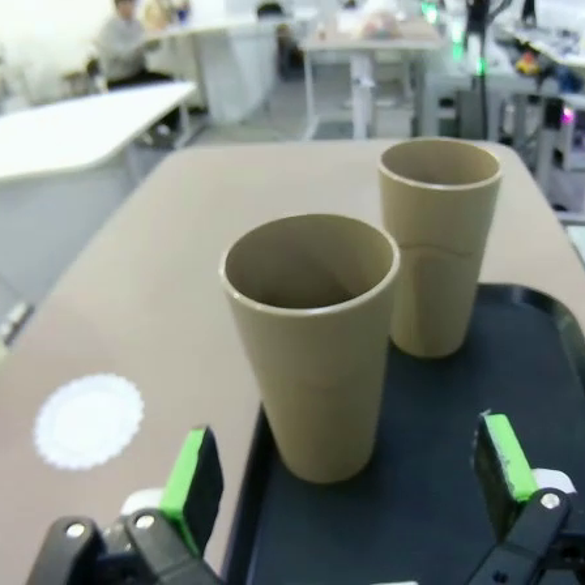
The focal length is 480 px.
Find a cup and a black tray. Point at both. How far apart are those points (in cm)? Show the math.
Cup: at (308, 278), depth ≈ 28.1 cm
Black tray: at (409, 520), depth ≈ 26.9 cm
Gap across the image ≈ 16.4 cm
Depth gap = 28.1 - 26.9 = 1.2 cm
Straight-line distance = √(gap across the image² + depth gap²) = √(16.4² + 1.2²) = 16.4 cm
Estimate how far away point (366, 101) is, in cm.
194.5
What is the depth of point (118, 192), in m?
1.187
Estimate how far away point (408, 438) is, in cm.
32.1
